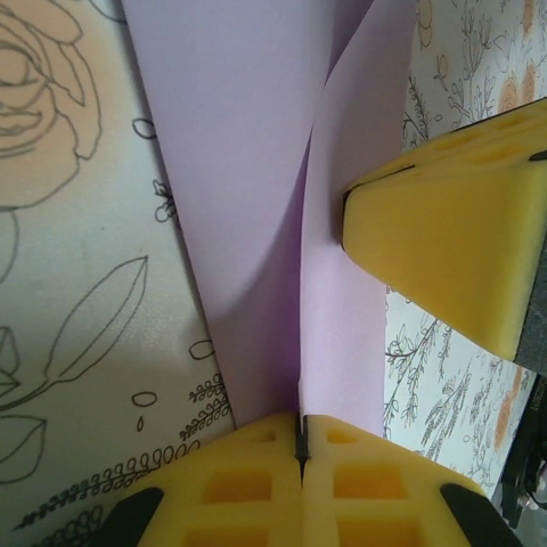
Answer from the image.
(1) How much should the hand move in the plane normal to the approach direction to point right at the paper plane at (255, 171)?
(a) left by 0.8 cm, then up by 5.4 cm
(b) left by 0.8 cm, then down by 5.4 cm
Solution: (a) left by 0.8 cm, then up by 5.4 cm
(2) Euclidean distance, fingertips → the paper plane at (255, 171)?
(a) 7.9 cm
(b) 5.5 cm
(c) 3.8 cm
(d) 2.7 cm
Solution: (b) 5.5 cm
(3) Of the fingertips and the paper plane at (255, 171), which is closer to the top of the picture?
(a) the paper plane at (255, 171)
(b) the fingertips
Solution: (a) the paper plane at (255, 171)
